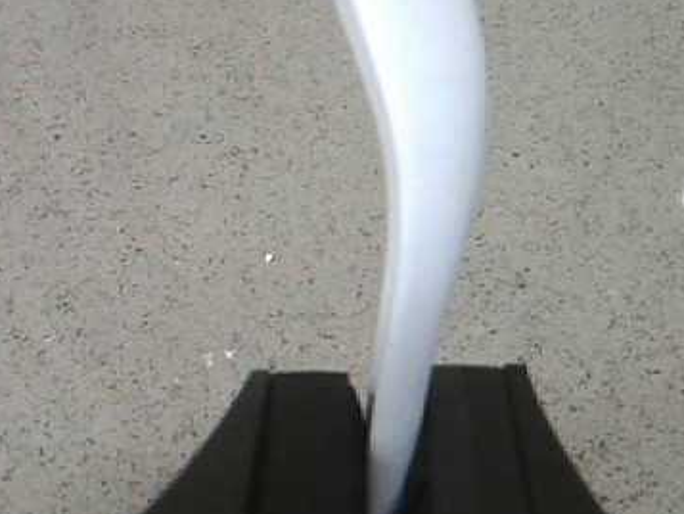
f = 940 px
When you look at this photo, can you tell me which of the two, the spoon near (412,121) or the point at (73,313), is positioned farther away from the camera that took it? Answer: The point at (73,313) is further away.
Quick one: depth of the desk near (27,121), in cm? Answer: 43.3cm.
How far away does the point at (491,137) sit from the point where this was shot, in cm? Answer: 42.9cm or so.
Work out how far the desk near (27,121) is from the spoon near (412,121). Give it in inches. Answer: approx 14.7in
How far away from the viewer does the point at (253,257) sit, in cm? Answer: It's roughly 40.0cm from the lens.
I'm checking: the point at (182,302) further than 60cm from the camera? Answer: Nope.
